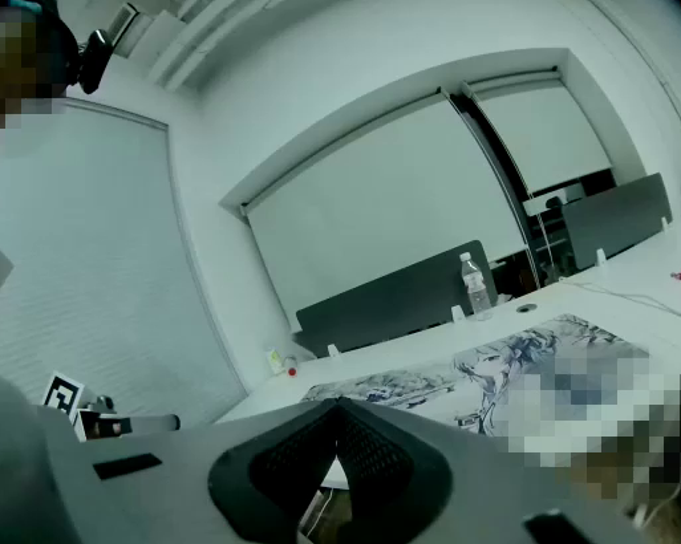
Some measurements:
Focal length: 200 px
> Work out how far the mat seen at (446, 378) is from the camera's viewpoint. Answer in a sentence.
From where the picture was taken, the mat seen at (446, 378) is about 37.2 cm away.
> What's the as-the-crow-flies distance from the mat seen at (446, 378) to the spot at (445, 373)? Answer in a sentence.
The distance of the mat seen at (446, 378) from the spot at (445, 373) is about 2.4 cm.
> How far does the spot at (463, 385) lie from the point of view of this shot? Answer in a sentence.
Looking through the camera, the spot at (463, 385) is about 32.5 cm away.
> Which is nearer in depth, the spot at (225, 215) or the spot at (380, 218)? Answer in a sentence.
Of the two, the spot at (225, 215) and the spot at (380, 218), the one nearest the camera is the spot at (380, 218).
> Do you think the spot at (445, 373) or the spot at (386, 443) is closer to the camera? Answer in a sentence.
Of the spot at (445, 373) and the spot at (386, 443), the shallower in depth is the spot at (386, 443).
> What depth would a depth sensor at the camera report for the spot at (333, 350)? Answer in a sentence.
In camera coordinates, the spot at (333, 350) has a depth of 82.8 cm.
